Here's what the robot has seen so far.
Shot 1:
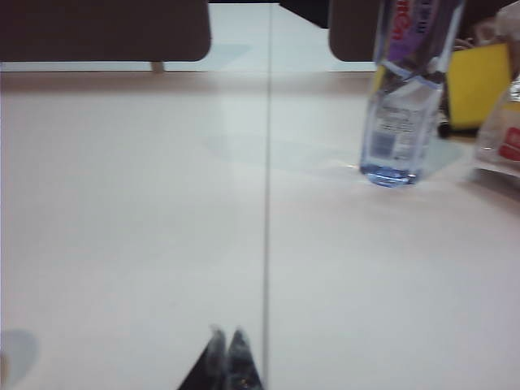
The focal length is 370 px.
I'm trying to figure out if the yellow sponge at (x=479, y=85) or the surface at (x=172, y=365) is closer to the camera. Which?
The surface at (x=172, y=365)
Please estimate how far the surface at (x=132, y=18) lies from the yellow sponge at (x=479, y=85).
Roughly 0.522 metres
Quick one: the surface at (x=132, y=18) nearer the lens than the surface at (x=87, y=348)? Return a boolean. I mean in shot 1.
False
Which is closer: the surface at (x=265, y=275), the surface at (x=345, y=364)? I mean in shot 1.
The surface at (x=345, y=364)
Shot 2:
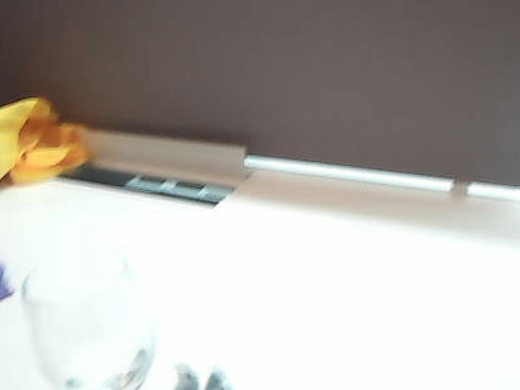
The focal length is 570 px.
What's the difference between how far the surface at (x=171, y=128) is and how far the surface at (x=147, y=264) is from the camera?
Roughly 0.249 metres
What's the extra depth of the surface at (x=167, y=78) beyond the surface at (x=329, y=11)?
Roughly 0.192 metres
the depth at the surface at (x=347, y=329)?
Roughly 0.584 metres
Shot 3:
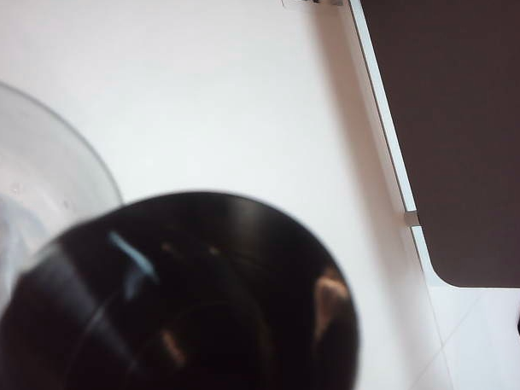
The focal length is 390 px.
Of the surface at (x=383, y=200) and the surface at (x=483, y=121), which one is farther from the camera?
The surface at (x=383, y=200)
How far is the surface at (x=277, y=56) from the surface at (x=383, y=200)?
Roughly 0.245 metres
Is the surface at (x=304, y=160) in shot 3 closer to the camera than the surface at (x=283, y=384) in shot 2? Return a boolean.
True
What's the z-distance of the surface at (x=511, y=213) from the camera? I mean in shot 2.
Roughly 0.735 metres
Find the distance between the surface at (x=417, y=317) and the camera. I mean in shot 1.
Roughly 0.245 metres
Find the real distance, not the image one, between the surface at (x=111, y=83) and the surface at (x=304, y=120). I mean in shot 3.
Roughly 0.225 metres
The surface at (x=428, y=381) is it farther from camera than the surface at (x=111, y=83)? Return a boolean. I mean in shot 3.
True
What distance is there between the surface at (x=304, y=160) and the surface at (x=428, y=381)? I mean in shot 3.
Roughly 0.368 metres
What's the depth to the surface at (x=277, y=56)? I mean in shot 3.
Roughly 0.436 metres
